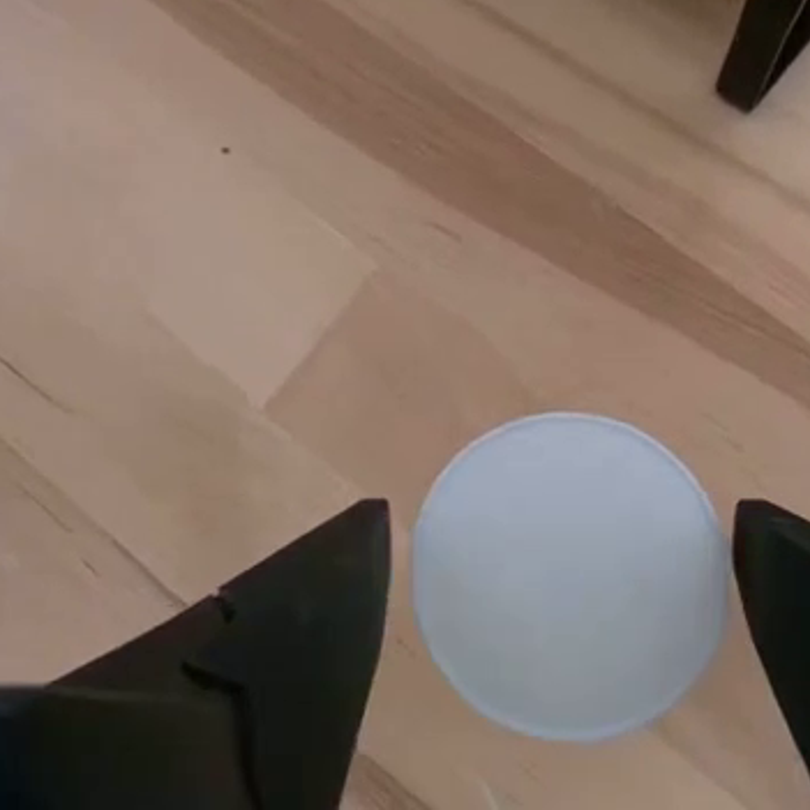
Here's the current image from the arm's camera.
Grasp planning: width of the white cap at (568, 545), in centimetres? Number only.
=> 4.4
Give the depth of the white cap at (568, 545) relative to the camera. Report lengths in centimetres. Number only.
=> 10.6
